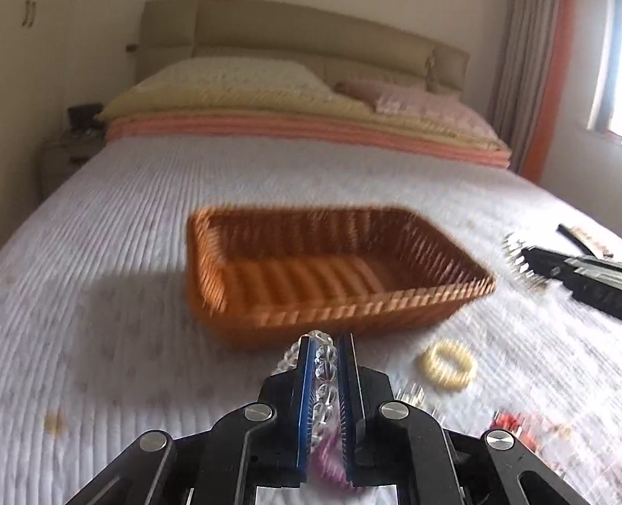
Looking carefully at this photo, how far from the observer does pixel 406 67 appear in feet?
5.506

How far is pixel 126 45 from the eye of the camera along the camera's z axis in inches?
54.33

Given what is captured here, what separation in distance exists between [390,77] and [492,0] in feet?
3.768

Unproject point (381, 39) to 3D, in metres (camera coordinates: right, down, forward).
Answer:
(0.373, -1.181, 1.576)

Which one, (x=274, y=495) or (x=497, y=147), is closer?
(x=274, y=495)

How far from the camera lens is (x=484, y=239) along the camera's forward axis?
583 mm

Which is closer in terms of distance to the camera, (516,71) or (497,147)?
(497,147)

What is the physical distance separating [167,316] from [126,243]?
6.30 inches

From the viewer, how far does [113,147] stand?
0.828m

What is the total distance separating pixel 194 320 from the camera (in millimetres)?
297

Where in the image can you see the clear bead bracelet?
(323, 372)

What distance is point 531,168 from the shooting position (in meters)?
1.824

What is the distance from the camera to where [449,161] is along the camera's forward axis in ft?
4.291

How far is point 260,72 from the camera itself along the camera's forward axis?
1.100 meters

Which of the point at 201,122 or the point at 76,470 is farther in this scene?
the point at 201,122

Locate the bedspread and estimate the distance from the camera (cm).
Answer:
(53, 339), 23.6 cm

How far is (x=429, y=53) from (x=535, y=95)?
749 mm

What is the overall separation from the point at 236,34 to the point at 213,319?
65.02 inches

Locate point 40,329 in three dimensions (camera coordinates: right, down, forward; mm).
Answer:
(-260, 70, 241)
